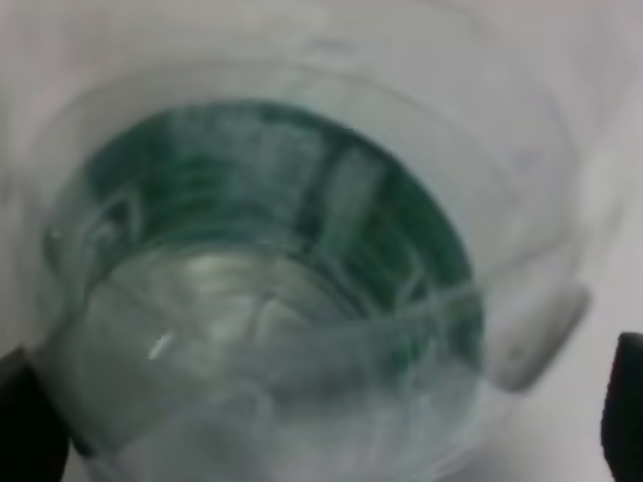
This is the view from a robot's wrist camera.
Tell me how far into the scene point (5, 40) sits, measured from the camera. Use a full sentence.

The z-distance from the camera to point (5, 40) is 19 centimetres.

Find the depth of point (21, 214). Use a full sentence.

In camera coordinates, point (21, 214) has a depth of 17 centimetres.

I'd like the distance from the camera to point (564, 456). Use a full sentence.

The picture puts point (564, 456) at a depth of 16 centimetres.

Depth-wise, which is further back, point (576, 387) or point (16, 402)? Use a full sentence.

Of point (576, 387) and point (16, 402), the camera is farther from point (576, 387).

Estimate the distance from the camera to point (639, 400). Use a full sentence.

Looking through the camera, point (639, 400) is about 11 centimetres away.

How far does the camera sit from point (590, 439)? Use a full sentence.

Relative to the camera, point (590, 439) sits at a depth of 16 centimetres.

How long would a straight line from point (5, 40) to point (21, 214) be? Use a full sentence.

The distance from point (5, 40) to point (21, 214) is 6 centimetres.

